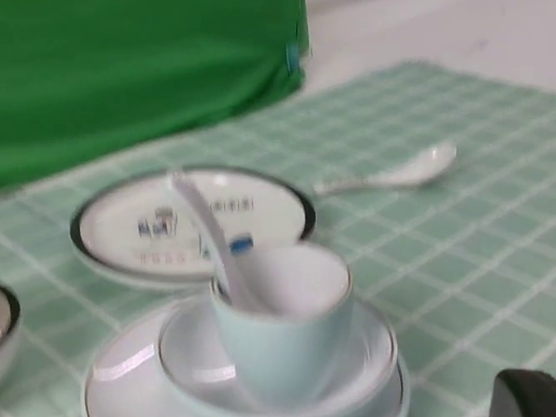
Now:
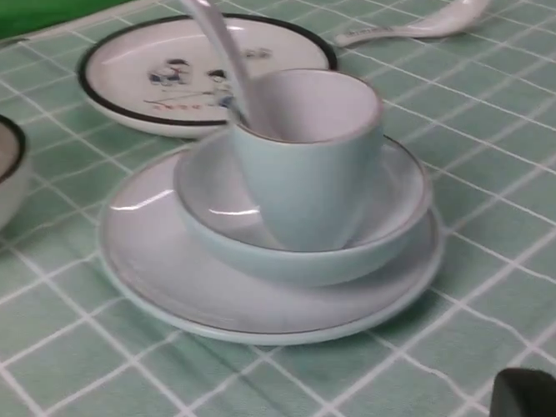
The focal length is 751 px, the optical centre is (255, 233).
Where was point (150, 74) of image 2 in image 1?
[139, 225]
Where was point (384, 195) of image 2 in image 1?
[351, 353]
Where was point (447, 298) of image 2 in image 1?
out of view
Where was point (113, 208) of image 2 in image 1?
[98, 372]
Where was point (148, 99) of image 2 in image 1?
[137, 252]
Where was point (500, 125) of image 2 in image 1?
[463, 273]
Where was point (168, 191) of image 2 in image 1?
[151, 355]
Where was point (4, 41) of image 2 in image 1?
[3, 192]
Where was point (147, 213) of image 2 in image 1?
[129, 376]
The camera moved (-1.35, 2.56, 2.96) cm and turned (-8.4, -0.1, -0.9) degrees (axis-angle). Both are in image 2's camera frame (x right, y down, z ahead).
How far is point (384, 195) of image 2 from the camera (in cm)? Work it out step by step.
Match in image 1: (351, 353)
Lens distortion: small
Corrected for the turn = (351, 353) rotated by (8.4, 0.1, 0.9) degrees = (350, 243)
Shift in y = 243 - 195 = 48 px
Pixels from centre = 243 - 233 = 10 px
Depth = (focal length × move down - pixels from centre × move ahead) / shift = (751 × 2.56 - 10 × 2.96) / 48 = (1922.56 - 29.6) / 48 = 1892.96 / 48 = 39.4 cm
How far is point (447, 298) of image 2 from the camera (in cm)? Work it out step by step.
Match in image 1: out of view, so can't triangulate
Estimated depth ≈ 37.9 cm
